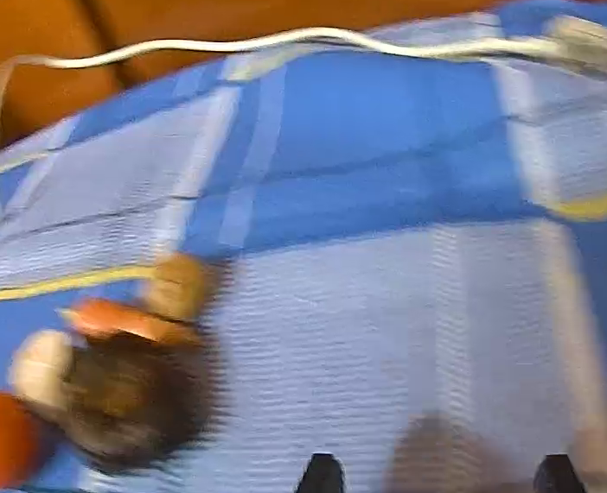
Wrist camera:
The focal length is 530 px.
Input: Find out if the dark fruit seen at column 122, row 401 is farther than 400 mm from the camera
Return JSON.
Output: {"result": false}
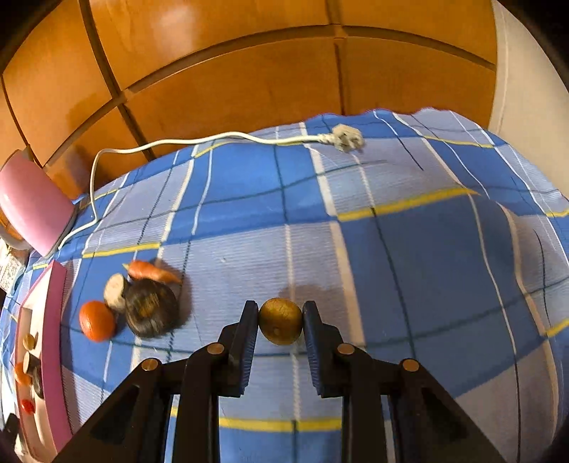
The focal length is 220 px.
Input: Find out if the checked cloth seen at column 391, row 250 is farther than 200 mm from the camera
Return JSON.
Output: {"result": false}
